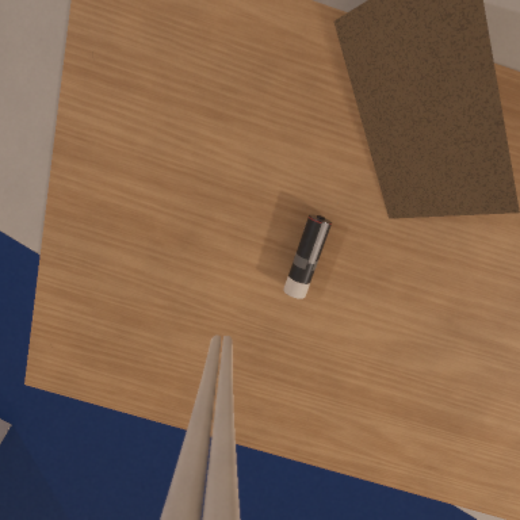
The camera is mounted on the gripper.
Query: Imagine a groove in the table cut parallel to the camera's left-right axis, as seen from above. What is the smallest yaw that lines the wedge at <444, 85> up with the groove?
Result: 69°
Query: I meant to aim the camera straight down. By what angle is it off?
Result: 20°
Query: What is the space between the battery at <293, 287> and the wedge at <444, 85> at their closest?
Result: 3.3 cm
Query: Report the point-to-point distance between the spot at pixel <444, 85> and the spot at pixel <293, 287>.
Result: 12.9 cm
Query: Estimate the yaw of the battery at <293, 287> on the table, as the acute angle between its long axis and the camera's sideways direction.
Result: 74°
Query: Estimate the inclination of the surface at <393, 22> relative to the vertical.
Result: 41°
